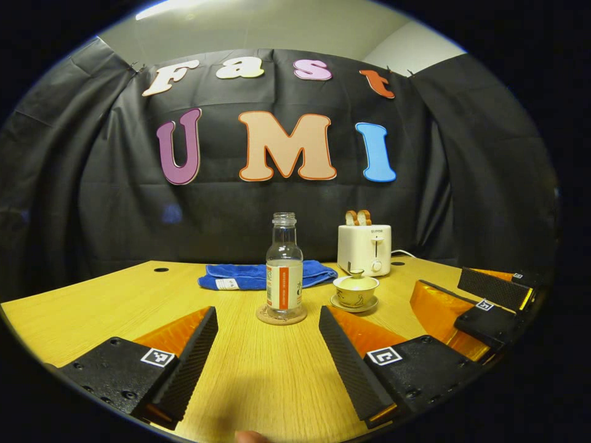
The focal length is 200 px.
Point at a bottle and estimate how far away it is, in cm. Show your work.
Location: (285, 256)
Edge pixels: (266, 266), (302, 265)
Span in pixels = √((302 − 266)² + (266 − 265)²) = 36 px
True span ≈ 5.5 cm
Depth = focal length × true span ÷ span in pixels = 200 × 5.5 ÷ 36 = 30.6 cm
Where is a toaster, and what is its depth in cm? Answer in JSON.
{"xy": [364, 240], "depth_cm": 46.8}
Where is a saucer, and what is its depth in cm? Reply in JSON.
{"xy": [370, 305], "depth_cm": 28.0}
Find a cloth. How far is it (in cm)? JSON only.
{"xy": [247, 274], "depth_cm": 49.6}
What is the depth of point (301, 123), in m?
0.630
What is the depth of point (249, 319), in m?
0.301
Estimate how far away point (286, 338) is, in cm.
23.7
